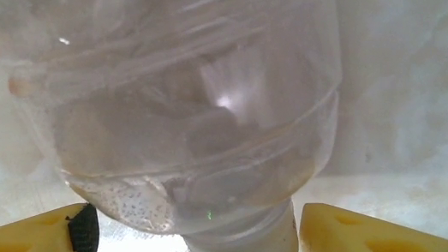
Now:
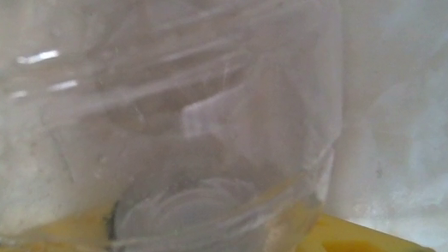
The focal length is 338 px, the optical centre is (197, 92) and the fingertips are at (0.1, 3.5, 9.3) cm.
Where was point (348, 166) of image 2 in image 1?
[340, 151]
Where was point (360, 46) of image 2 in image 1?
[350, 43]
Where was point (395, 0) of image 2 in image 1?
[381, 3]
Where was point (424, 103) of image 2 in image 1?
[408, 95]
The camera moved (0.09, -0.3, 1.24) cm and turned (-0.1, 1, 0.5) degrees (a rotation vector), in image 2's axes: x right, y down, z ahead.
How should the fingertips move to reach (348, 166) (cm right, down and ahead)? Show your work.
Same point in image 1: (340, 151)
Lens distortion: small
Corrected for the turn = (340, 151) rotated by (0.1, -1, -0.5) degrees = (334, 149)
Shift in y = 149 - 166 = -17 px
Pixels from centre = 149 - 92 = 57 px
Depth = (focal length * move down - pixels from centre * move ahead) / shift = (338 * (-0.3) - 57 * 1.24) / (-17) = (-101.4 - 70.68) / (-17) = -172.08 / (-17) = 10.1 cm
Right of the camera = (x - centre x) * depth / focal length = (348 - 197) * 10.1 / 338 = 4.5 cm
Down from the camera = (y - centre y) * depth / focal length = (166 - 92) * 10.1 / 338 = 2.2 cm
From the fingertips = (right, down, depth) - fingertips = (4.5, 2.2, 10.1) - (0.1, 3.5, 9.3) = (4.4, -1.3, 0.8) cm
Between the fingers? maybe
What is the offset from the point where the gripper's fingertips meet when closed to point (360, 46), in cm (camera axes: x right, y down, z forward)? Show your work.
Same point in image 1: (350, 43)
Lens distortion: small
Corrected for the turn = (350, 43) rotated by (0.1, -1, -0.5) degrees = (343, 41)
Shift in x = 343 - 360 = -17 px
Pixels from centre = 343 - 197 = 146 px
Depth = (focal length * move right - pixels from centre * move ahead) / shift = (338 * 0.09 - 146 * 1.24) / (-17) = (30.42 - 181.04) / (-17) = -150.62 / (-17) = 8.9 cm
Right of the camera = (x - centre x) * depth / focal length = (360 - 197) * 8.9 / 338 = 4.3 cm
Down from the camera = (y - centre y) * depth / focal length = (46 - 92) * 8.9 / 338 = -1.2 cm
From the fingertips = (right, down, depth) - fingertips = (4.3, -1.2, 8.9) - (0.1, 3.5, 9.3) = (4.2, -4.7, -0.4) cm
Between the fingers? no
